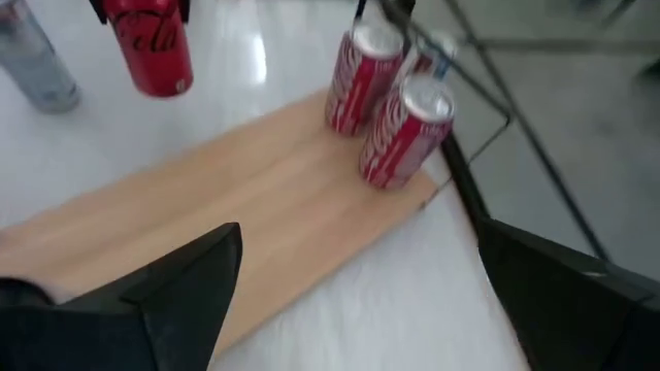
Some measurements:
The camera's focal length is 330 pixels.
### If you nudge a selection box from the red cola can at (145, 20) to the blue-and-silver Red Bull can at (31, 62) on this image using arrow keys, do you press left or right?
left

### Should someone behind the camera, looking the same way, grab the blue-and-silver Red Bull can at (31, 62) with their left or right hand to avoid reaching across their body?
left

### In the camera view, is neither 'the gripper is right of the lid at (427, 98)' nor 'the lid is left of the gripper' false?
no

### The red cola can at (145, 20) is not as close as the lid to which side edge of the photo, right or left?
right

